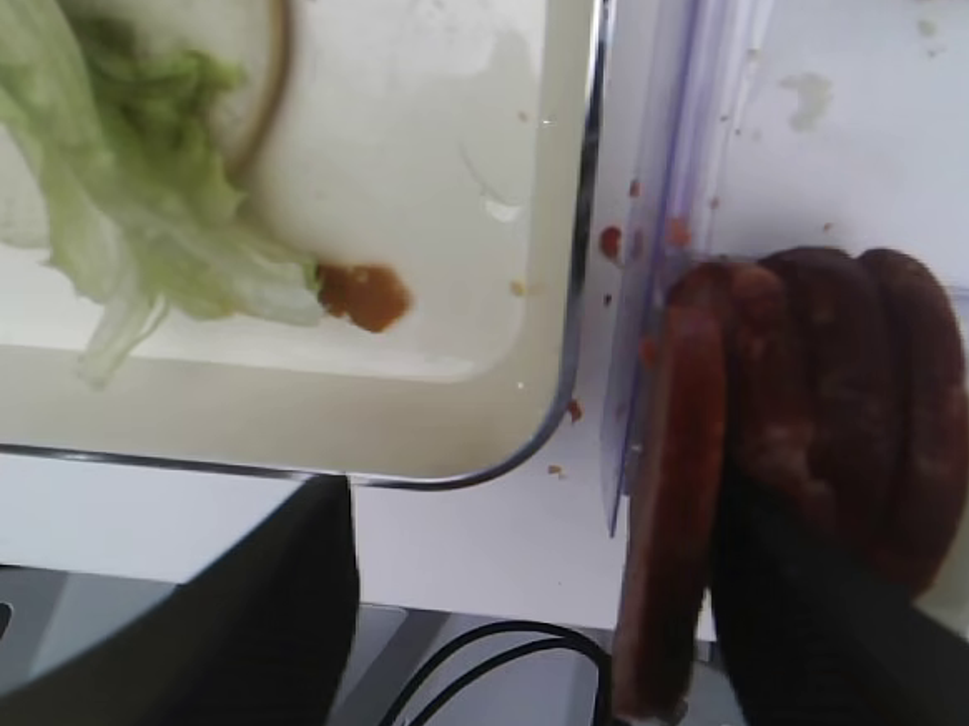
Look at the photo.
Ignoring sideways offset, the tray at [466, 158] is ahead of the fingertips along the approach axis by 5.7 centimetres.
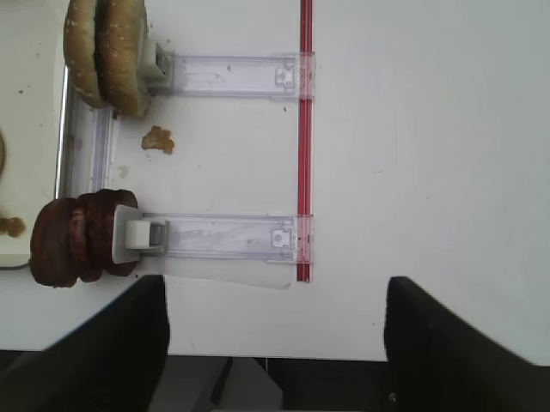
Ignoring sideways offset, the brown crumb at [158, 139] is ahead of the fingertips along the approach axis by 23.4 centimetres.
